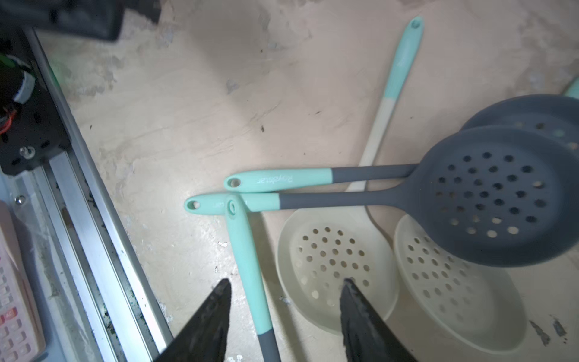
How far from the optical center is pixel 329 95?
23.7 centimetres

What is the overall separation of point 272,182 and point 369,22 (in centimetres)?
22.3

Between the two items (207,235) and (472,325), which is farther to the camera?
(207,235)

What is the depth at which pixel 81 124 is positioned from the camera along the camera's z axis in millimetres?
243

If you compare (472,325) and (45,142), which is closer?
(472,325)

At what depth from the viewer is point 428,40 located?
9.65 inches

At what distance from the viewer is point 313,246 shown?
0.20m

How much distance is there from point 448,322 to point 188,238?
0.780 ft

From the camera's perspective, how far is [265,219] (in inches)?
8.51

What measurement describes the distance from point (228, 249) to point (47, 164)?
23.8 centimetres

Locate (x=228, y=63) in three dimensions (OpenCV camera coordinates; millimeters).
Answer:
(-71, -132, 249)

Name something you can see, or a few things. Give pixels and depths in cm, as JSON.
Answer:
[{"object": "grey skimmer", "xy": [248, 266], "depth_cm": 18.1}]

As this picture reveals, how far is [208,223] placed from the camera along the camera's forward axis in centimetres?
21.8

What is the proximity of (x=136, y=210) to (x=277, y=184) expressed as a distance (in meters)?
0.16

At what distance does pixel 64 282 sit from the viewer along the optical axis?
0.21 metres

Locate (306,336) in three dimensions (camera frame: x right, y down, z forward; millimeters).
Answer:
(19, 142, 196)

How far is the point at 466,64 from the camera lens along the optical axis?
238mm

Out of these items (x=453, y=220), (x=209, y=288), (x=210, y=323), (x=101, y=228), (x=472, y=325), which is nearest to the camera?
(x=210, y=323)
